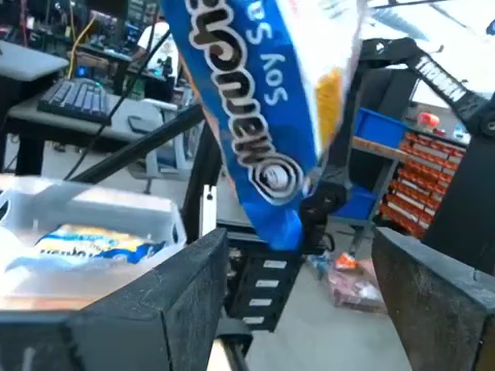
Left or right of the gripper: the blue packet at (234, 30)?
Should be left.
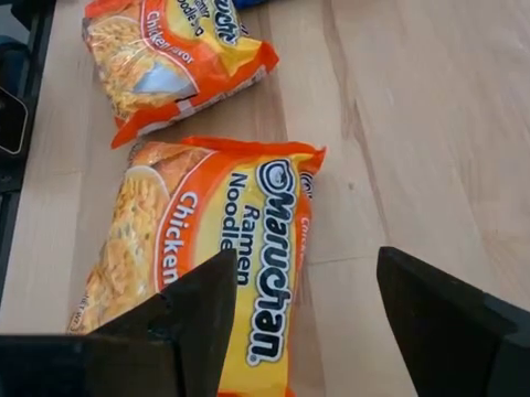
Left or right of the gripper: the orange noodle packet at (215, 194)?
Should be left.
